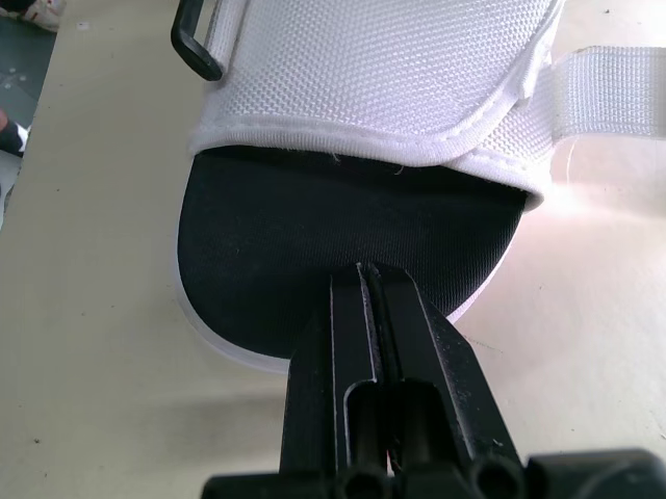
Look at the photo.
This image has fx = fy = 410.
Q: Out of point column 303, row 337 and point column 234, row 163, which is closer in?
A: Point column 303, row 337
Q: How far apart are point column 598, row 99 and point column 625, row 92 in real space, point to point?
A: About 0.3 inches
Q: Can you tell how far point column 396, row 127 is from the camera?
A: About 3.5 inches
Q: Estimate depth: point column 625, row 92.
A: About 4.2 inches
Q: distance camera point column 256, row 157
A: About 4.1 inches
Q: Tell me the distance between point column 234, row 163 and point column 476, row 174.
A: About 2.3 inches
